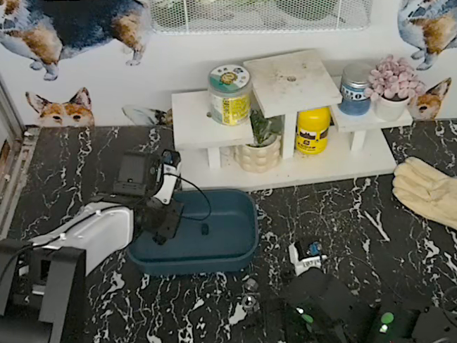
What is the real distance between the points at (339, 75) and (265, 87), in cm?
14.4
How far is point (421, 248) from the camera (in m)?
1.027
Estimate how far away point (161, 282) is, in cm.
98.3
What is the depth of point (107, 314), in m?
0.946
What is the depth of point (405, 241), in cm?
104.1
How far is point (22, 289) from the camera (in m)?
0.555
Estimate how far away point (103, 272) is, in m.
0.998
